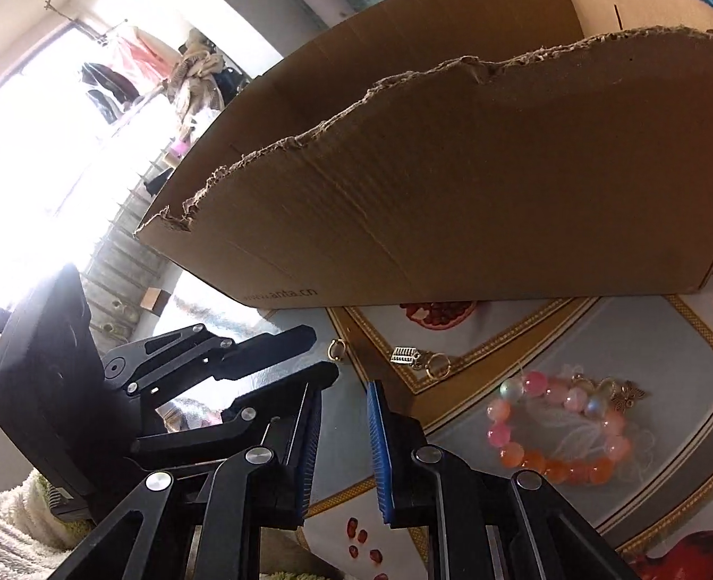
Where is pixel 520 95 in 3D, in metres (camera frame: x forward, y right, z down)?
(0.057, 0.037, -0.044)

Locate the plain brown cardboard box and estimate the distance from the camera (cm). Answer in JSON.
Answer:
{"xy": [468, 177], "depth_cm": 8.5}

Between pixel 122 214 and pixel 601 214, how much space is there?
2804 millimetres

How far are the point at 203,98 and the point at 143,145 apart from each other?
89.4cm

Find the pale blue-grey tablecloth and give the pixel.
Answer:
(654, 337)

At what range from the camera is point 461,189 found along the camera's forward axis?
0.09 m

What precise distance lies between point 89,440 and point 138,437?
2.8 centimetres

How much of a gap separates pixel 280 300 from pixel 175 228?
0.283ft

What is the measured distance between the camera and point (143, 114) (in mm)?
1968

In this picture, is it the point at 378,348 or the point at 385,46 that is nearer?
the point at 378,348

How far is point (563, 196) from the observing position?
78mm

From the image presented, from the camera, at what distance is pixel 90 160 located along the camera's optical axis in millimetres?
1737

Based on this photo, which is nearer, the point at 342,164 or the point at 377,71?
the point at 342,164

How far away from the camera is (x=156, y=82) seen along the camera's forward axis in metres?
1.81

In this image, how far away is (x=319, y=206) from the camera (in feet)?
0.37

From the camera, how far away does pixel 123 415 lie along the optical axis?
123 millimetres

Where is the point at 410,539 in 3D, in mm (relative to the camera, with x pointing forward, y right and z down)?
(105, 24, 103)

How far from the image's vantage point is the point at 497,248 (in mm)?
110

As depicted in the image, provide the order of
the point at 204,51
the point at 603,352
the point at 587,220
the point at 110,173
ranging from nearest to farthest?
the point at 587,220, the point at 603,352, the point at 204,51, the point at 110,173
